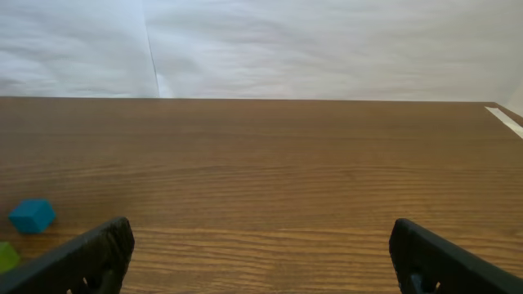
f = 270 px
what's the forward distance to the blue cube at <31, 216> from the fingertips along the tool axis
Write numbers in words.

Fourteen centimetres

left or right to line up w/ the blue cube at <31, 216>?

Left

